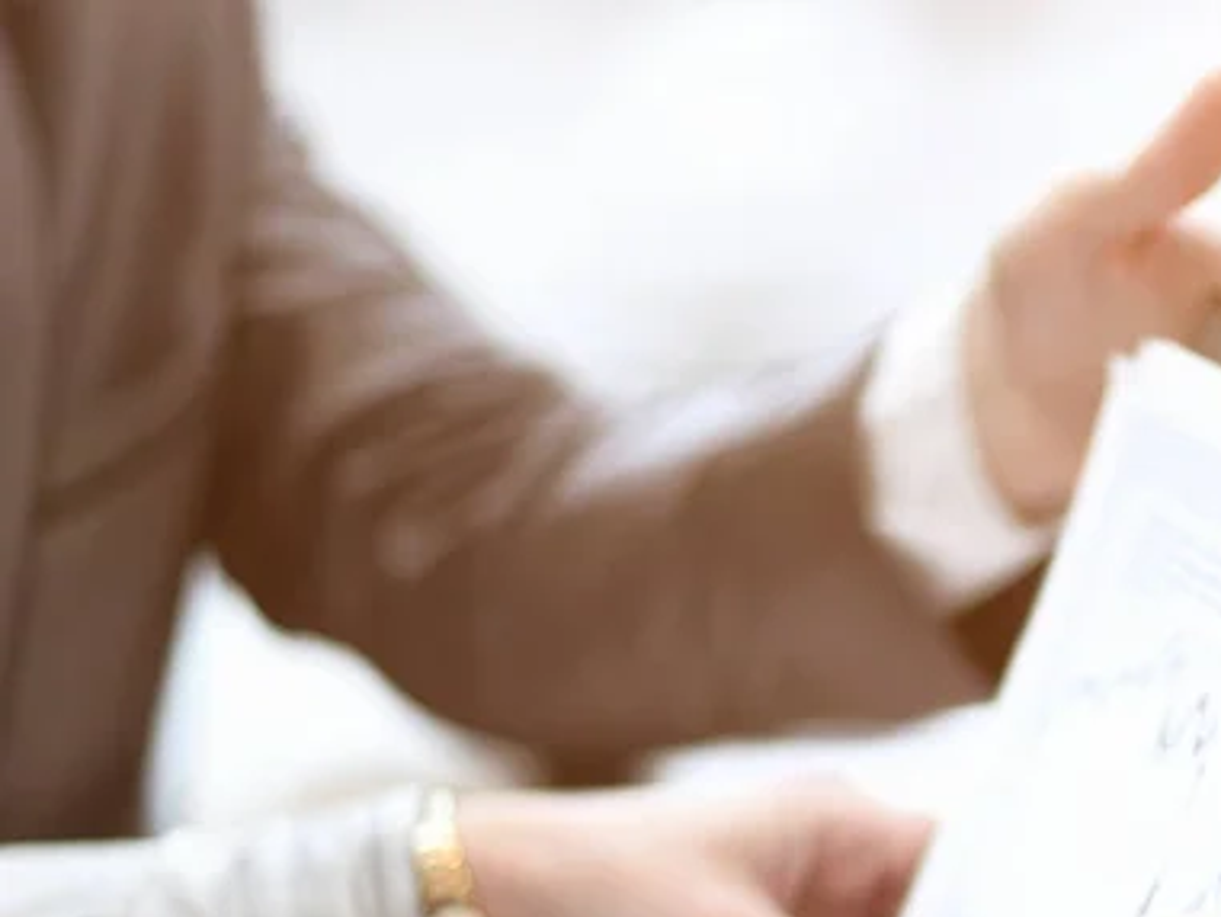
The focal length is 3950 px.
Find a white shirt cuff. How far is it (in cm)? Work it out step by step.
Location: (937, 463)
Edges: (902, 315), (972, 601)
Apparent size = sqrt((972 - 902)**2 + (601 - 315)**2) = 294 px
True size ~ 9.5 cm
Depth = focal length * true size / apparent size = 3950 * 9.5 / 294 = 127.6 cm
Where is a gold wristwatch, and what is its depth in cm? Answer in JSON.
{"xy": [456, 912], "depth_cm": 113.4}
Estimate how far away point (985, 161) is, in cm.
170.7
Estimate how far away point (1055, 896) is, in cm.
103.1
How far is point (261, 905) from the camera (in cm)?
112.7
